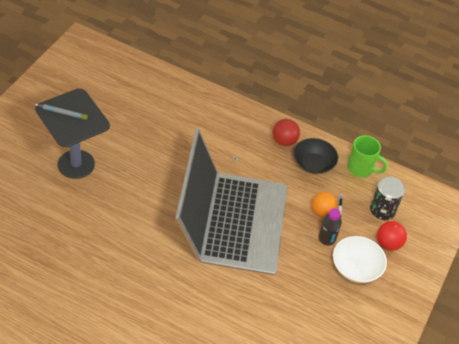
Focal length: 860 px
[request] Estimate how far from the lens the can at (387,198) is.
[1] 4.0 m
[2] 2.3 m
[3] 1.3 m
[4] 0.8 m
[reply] [2] 2.3 m
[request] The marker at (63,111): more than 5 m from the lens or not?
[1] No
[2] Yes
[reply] [1] No
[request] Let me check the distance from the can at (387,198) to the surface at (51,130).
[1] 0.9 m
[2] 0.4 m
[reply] [1] 0.9 m
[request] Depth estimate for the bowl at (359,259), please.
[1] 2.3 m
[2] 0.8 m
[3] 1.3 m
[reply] [1] 2.3 m
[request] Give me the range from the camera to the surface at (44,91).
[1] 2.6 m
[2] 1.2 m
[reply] [1] 2.6 m
